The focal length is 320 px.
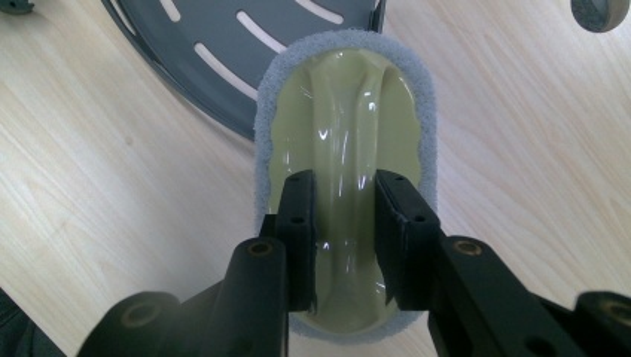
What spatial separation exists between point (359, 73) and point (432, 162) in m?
0.044

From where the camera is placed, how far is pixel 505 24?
257 mm

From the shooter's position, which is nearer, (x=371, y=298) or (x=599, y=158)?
(x=371, y=298)

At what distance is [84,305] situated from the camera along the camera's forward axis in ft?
0.841

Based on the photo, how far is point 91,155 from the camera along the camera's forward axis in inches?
9.76

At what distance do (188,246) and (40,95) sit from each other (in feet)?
0.518

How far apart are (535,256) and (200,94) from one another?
309mm

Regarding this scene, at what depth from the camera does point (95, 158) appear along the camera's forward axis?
0.815 feet

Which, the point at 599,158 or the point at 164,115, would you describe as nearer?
the point at 164,115

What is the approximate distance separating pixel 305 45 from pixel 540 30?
240 mm

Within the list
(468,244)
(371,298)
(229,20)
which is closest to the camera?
(468,244)

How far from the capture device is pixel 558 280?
0.280m

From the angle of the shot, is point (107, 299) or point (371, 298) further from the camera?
point (107, 299)

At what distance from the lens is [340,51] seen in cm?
11.5

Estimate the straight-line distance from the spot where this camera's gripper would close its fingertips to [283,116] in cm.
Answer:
3.6

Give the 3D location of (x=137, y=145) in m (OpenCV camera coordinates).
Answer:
(-0.137, -0.026, 0.249)

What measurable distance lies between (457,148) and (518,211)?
78 millimetres

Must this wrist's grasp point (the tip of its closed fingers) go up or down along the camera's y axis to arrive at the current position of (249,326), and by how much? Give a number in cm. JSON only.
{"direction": "down", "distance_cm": 1.7}

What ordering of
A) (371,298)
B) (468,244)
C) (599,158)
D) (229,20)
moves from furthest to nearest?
(599,158), (229,20), (371,298), (468,244)

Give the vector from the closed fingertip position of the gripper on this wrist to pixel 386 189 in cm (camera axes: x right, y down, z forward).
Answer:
(1.2, -0.3, -2.0)

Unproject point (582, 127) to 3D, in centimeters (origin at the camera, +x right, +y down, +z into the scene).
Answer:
(22.3, -4.2, 26.7)

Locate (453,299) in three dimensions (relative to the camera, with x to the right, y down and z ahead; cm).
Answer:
(2.7, 2.4, 6.4)

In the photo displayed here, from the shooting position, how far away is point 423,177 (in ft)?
0.400

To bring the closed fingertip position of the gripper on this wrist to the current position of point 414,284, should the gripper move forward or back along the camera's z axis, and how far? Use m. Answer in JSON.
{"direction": "back", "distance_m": 0.033}

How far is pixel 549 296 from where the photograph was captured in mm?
282

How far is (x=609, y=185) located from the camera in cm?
27.3

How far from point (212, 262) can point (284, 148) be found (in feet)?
0.581
